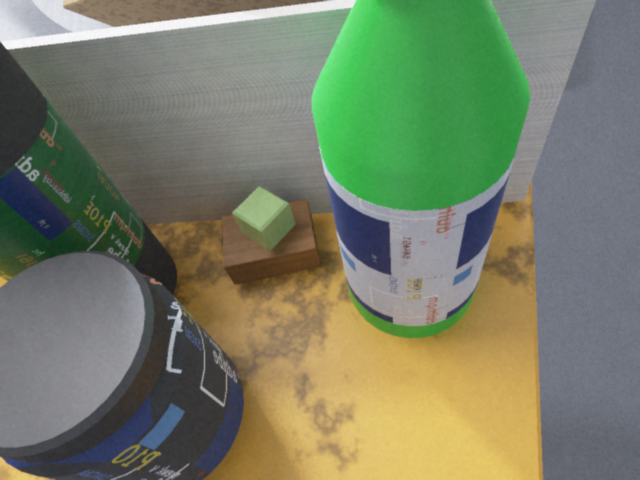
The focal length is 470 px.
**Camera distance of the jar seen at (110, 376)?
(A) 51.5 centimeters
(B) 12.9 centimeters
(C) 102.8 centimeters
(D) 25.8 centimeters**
(B)

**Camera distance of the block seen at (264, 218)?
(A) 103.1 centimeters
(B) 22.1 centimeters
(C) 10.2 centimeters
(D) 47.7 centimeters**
(B)

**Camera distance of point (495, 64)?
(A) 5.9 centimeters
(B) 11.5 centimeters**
(B)

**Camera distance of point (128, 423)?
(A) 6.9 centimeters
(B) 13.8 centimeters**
(B)

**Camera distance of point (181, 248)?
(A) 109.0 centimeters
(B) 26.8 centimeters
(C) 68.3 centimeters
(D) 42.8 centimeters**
(B)

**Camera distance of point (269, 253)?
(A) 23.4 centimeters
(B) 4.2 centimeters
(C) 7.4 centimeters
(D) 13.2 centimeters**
(A)

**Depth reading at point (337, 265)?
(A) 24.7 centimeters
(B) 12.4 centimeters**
(A)

